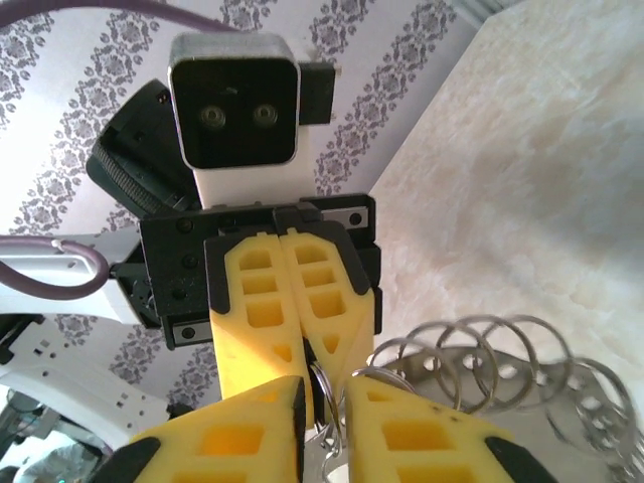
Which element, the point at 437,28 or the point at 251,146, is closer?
the point at 251,146

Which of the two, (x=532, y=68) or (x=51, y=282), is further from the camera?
(x=532, y=68)

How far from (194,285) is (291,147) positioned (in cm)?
7.0

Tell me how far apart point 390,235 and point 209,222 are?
1.315 ft

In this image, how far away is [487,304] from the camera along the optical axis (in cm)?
30.7

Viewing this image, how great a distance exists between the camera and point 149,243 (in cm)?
15.3

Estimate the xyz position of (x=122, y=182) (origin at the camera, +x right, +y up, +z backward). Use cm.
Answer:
(-11.3, 3.6, -22.3)

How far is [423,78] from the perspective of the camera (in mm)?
709

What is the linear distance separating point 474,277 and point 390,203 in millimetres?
274

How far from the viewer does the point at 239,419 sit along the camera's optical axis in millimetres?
71

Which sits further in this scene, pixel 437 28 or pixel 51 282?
pixel 437 28

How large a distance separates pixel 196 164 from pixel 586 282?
0.773 ft

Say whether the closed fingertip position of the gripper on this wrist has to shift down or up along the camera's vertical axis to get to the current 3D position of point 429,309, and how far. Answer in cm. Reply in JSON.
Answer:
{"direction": "down", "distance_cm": 2.4}

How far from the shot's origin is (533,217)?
31.1 centimetres

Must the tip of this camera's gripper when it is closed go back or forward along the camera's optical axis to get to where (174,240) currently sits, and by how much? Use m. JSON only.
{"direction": "forward", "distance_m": 0.062}

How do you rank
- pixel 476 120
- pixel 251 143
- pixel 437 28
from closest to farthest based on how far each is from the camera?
pixel 251 143
pixel 476 120
pixel 437 28

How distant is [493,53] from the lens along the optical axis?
0.547 metres

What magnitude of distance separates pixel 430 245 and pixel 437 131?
0.229 metres

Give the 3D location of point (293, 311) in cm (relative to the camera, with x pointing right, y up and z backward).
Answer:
(-0.8, -1.9, -11.6)

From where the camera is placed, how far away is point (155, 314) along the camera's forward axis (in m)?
0.277

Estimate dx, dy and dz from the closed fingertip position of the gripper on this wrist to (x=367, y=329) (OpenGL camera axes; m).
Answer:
(0.013, 0.010, -0.026)

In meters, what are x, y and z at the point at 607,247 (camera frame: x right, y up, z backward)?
(0.176, -0.001, -0.242)

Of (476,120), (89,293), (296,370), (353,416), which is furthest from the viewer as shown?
(476,120)

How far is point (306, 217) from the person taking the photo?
0.154m

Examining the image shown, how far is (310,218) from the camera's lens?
15.5cm

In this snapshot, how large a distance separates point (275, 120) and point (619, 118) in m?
0.278

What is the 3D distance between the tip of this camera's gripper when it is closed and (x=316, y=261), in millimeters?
58
